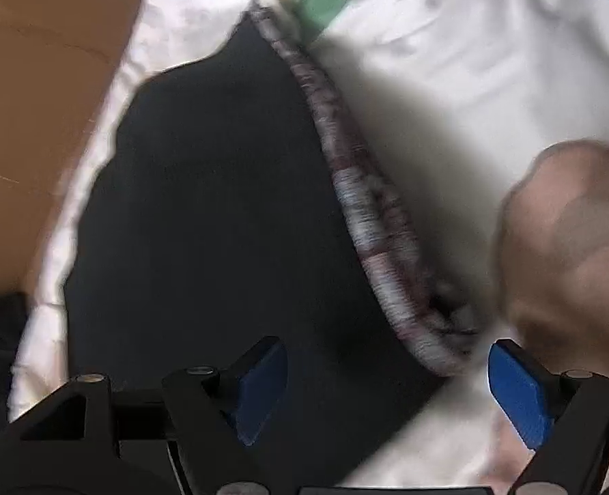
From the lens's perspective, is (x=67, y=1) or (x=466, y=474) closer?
(x=466, y=474)

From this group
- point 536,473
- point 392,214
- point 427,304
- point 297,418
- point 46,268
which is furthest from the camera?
point 46,268

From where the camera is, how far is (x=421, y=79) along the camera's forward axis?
214 millimetres

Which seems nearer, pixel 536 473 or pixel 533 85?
pixel 536 473

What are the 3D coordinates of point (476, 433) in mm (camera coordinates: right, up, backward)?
(60, -68, -169)

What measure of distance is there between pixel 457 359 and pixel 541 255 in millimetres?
47

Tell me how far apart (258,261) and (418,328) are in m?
0.11

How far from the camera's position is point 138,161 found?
1.042 ft

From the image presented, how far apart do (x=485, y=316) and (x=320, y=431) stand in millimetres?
87

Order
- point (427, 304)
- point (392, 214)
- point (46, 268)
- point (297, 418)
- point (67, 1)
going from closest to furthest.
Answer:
point (427, 304) → point (392, 214) → point (297, 418) → point (67, 1) → point (46, 268)

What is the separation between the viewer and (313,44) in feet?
0.90

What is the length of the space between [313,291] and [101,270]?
0.685 feet

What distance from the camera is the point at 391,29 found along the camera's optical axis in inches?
9.12

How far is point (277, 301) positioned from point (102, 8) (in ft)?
1.50

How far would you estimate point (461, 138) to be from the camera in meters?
0.20

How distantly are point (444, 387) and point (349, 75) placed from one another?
159mm

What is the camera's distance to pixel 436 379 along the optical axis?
0.18m

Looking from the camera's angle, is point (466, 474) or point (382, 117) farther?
point (382, 117)

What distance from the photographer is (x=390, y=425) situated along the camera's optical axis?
19.2cm

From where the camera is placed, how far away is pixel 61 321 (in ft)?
1.63

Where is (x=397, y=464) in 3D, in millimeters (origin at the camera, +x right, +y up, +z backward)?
(34, -88, -190)

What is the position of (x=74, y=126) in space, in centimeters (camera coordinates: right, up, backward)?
(-30.3, 15.0, -59.9)

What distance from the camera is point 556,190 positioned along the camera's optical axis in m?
0.16
